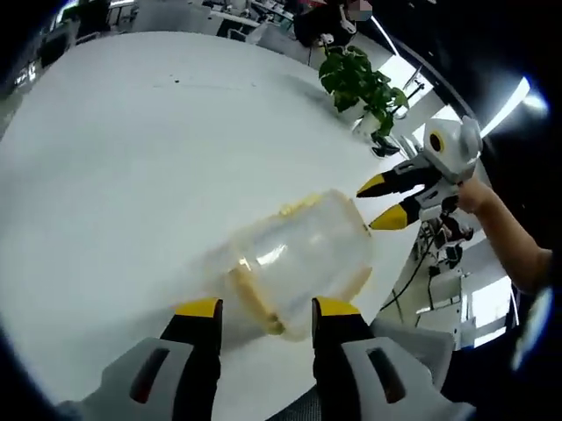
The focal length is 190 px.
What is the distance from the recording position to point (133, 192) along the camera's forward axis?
0.555 ft

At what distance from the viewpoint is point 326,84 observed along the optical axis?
598 mm

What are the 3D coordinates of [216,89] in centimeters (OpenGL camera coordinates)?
(-12.7, 26.9, -33.1)

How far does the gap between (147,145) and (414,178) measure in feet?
1.263

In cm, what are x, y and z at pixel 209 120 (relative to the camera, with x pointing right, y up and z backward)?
(-11.1, 15.7, -27.8)

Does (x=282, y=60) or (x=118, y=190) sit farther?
(x=282, y=60)

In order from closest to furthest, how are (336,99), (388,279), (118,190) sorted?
(118,190) < (388,279) < (336,99)

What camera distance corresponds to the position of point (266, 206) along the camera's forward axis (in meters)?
0.260

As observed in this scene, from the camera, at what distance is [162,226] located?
17.5 centimetres

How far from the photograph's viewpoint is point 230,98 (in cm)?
33.8

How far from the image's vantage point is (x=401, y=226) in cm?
18.7

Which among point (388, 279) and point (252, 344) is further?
point (388, 279)

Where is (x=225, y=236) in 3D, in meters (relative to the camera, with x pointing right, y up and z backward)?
(-0.057, -0.028, -0.210)

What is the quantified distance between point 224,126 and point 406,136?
5.745 metres

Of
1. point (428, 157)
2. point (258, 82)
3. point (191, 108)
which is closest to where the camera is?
point (428, 157)

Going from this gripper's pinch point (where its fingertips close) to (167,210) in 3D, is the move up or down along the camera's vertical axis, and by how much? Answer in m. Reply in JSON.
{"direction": "up", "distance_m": 0.052}

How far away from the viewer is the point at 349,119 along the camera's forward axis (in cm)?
61.3

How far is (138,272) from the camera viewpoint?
5.57 inches

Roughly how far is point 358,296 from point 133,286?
1.079ft

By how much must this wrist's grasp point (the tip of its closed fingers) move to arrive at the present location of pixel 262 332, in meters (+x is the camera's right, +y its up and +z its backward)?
(-0.011, -0.086, -0.054)

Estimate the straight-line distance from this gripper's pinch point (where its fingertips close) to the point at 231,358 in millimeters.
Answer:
114

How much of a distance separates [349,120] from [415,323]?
285.5 centimetres

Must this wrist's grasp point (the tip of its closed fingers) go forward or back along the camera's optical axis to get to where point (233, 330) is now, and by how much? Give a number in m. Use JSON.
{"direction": "forward", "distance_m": 0.041}

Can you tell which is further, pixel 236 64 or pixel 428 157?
pixel 236 64

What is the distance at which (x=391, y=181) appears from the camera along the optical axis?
231mm

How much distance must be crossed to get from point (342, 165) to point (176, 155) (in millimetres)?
382

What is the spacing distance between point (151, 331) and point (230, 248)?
132mm
